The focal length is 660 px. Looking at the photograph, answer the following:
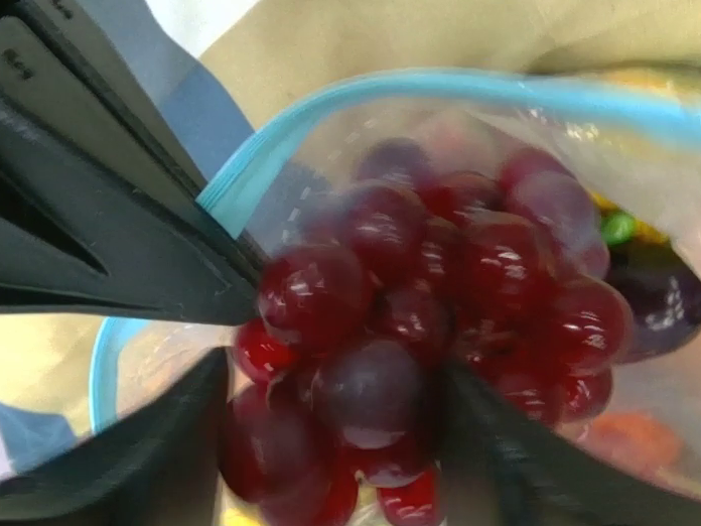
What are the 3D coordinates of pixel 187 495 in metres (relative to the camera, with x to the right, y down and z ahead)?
(-0.024, 0.035, 0.095)

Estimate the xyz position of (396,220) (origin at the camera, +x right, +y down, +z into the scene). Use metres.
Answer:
(0.009, -0.009, 0.135)

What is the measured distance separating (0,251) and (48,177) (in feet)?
0.066

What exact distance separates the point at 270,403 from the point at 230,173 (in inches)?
1.99

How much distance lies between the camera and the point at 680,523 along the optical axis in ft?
0.159

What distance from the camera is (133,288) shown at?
137 millimetres

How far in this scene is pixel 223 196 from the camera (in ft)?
0.458

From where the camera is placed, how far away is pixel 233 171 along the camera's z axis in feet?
0.465

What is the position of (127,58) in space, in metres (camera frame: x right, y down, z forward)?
(-0.091, -0.083, 0.265)

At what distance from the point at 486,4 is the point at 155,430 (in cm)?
19.2

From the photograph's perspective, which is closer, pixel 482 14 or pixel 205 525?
pixel 205 525

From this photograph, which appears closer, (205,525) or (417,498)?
(205,525)

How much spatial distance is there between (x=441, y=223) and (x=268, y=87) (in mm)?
150

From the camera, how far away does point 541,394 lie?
0.426ft

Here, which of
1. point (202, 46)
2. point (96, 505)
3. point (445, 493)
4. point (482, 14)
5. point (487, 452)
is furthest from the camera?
point (202, 46)

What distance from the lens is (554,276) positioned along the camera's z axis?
134mm

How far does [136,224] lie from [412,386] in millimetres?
62

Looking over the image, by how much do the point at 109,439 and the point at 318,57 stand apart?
197 millimetres

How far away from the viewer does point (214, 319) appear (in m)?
0.144

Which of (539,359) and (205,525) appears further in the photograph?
(539,359)

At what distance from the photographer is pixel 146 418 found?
0.097 m

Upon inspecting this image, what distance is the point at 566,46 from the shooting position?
237mm

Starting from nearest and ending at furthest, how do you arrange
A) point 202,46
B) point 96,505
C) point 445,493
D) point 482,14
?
point 96,505 → point 445,493 → point 482,14 → point 202,46
